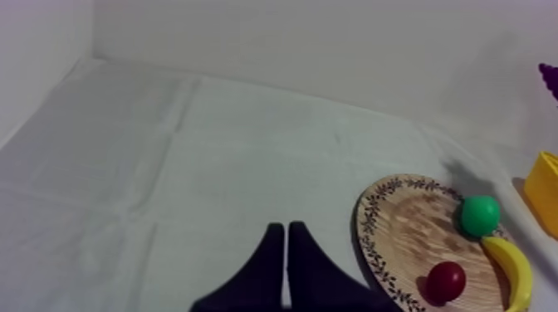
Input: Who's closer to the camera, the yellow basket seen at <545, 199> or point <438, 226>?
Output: point <438, 226>
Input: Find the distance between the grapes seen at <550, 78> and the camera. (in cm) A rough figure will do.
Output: 50
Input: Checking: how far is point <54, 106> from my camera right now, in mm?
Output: 444
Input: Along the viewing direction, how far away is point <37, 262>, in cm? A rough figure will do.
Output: 24
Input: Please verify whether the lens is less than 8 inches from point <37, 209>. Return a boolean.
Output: false
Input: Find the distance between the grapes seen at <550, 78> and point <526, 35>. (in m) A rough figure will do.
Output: 0.21
